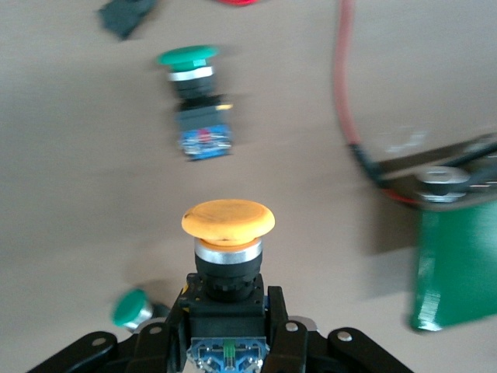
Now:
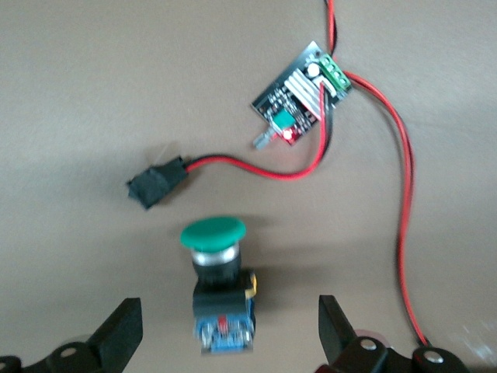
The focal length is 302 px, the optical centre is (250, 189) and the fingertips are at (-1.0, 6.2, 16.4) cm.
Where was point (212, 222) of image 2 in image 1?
[184, 49]
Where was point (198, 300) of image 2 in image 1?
[180, 115]
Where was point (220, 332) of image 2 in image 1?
[202, 141]
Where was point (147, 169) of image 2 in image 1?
out of view
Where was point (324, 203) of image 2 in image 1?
[276, 30]
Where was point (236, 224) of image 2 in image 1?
[205, 49]
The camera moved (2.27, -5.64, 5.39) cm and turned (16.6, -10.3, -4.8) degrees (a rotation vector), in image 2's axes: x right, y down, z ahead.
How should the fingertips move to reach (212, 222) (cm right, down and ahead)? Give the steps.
Same point in image 1: (184, 49)
Lens distortion: small
Corrected for the turn = (184, 49) rotated by (-16.6, 10.3, 4.8) degrees = (250, 145)
Shift in y = 145 - 222 = -77 px
Pixels from centre = 145 - 189 = -44 px
Depth = (focal length * move down - pixels from centre * move ahead) / shift = (302 * (-5.64) - (-44) * 5.39) / (-77) = (-1703.28 - (-237.16)) / (-77) = -1466.12 / (-77) = 19.0 cm
Right of the camera = (x - centre x) * depth / focal length = (212 - 250) * 19.0 / 302 = -2.4 cm
Down from the camera = (y - centre y) * depth / focal length = (222 - 189) * 19.0 / 302 = 2.1 cm
From the fingertips = (right, down, depth) - fingertips = (-2.4, 2.1, 19.0) - (-1.0, 6.2, 16.4) = (-1.4, -4.1, 2.6) cm
If I closed now, would that point be between the fingertips? no
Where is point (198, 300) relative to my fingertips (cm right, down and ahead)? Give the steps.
Same point in image 1: (180, 115)
Lens distortion: small
Corrected for the turn = (180, 115) rotated by (-16.6, 10.3, 4.8) degrees = (239, 202)
Shift in y = 202 - 300 = -98 px
Pixels from centre = 202 - 189 = 13 px
Depth = (focal length * move down - pixels from centre * move ahead) / shift = (302 * (-5.64) - 13 * 5.39) / (-98) = (-1703.28 - 70.07) / (-98) = -1773.35 / (-98) = 18.1 cm
Right of the camera = (x - centre x) * depth / focal length = (198 - 250) * 18.1 / 302 = -3.1 cm
Down from the camera = (y - centre y) * depth / focal length = (300 - 189) * 18.1 / 302 = 6.7 cm
From the fingertips = (right, down, depth) - fingertips = (-3.1, 6.7, 18.1) - (-1.0, 6.2, 16.4) = (-2.1, 0.5, 1.7) cm
If I closed now, would that point be between the fingertips? no
